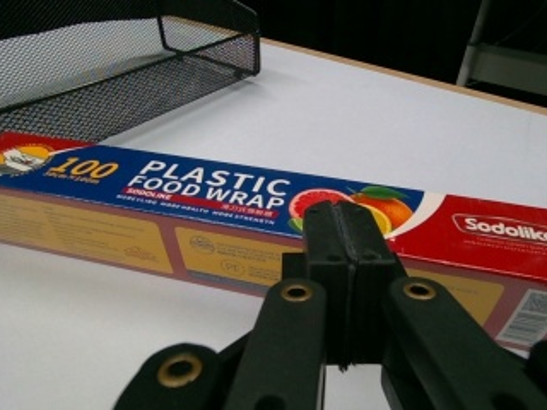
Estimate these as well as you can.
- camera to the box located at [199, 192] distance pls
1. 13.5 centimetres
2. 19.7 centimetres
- 2. 19.7 centimetres
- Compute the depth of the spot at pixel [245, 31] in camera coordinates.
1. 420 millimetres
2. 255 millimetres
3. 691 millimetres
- 1. 420 millimetres
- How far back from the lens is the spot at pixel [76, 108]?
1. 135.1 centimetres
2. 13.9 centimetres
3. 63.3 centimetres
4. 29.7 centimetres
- 4. 29.7 centimetres
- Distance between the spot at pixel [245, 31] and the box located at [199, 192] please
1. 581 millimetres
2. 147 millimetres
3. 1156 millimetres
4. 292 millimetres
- 4. 292 millimetres
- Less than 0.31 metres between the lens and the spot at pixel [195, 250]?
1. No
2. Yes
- 2. Yes
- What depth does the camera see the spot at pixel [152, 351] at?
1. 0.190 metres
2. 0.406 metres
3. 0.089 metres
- 1. 0.190 metres
